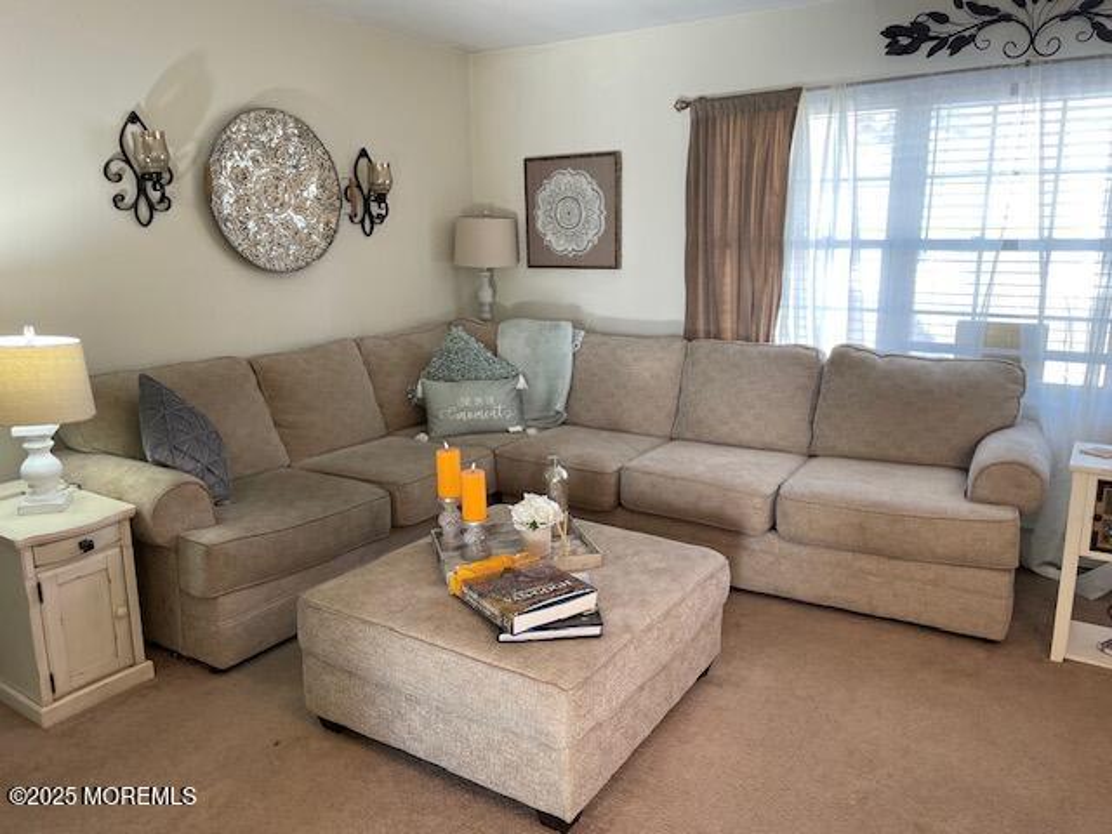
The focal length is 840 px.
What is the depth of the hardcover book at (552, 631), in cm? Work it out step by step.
Edge pixels: (499, 642), (602, 618)
Physical span ~ 24.8 cm
Apparent span = sqrt((602 - 499)**2 + (642 - 618)**2) = 106 px
Distance from the camera = focal length * physical span / apparent span = 840 * 24.8 / 106 = 196.5 cm
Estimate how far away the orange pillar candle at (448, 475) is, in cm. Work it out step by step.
Edge pixels: (445, 442), (445, 500)
Physical span ~ 16.4 cm
Apparent span = 500 - 442 = 58 px
Distance from the camera = focal length * physical span / apparent span = 840 * 16.4 / 58 = 237.5 cm
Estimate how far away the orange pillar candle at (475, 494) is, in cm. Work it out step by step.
Edge pixels: (473, 466), (475, 524)
Physical span ~ 15.7 cm
Apparent span = sqrt((475 - 473)**2 + (524 - 466)**2) = 58 px
Distance from the camera = focal length * physical span / apparent span = 840 * 15.7 / 58 = 227.4 cm
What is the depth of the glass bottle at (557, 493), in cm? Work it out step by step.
Edge pixels: (561, 462), (561, 522)
Physical span ~ 17.9 cm
Apparent span = 522 - 462 = 60 px
Distance from the camera = focal length * physical span / apparent span = 840 * 17.9 / 60 = 250.6 cm
